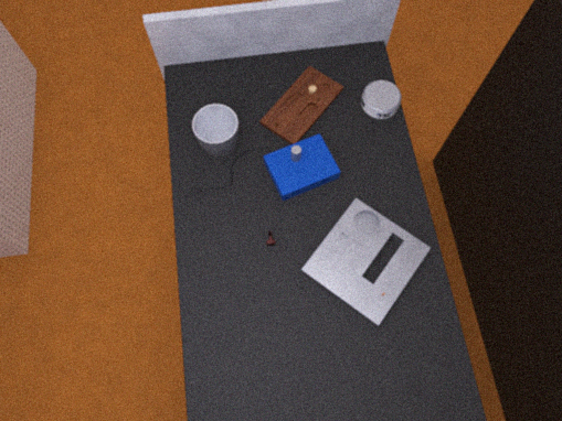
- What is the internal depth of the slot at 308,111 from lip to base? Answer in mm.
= 8
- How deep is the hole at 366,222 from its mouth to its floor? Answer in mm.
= 17
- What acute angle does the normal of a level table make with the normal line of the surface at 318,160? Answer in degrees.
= 0
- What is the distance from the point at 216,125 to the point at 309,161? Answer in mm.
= 224
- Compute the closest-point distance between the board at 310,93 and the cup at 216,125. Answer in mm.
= 62
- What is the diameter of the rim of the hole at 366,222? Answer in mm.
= 52
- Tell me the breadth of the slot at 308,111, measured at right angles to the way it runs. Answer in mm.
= 25
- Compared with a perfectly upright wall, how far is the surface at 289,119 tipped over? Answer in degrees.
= 89
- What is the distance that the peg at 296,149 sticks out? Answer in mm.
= 37
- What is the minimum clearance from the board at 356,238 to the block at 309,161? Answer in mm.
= 62
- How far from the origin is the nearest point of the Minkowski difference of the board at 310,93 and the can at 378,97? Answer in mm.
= 47
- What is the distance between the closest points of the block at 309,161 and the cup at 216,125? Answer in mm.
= 66
